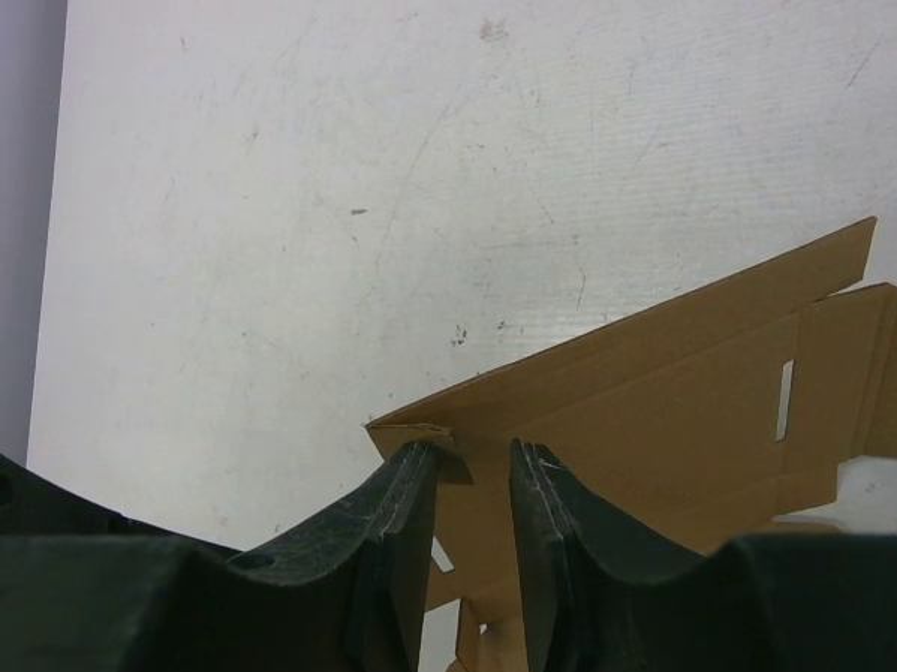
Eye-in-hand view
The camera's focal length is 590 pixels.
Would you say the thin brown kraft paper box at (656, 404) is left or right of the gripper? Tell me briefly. For the thin brown kraft paper box, it's right.
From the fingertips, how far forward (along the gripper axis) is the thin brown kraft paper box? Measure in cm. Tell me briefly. Roughly 2.1 cm ahead of the tips.
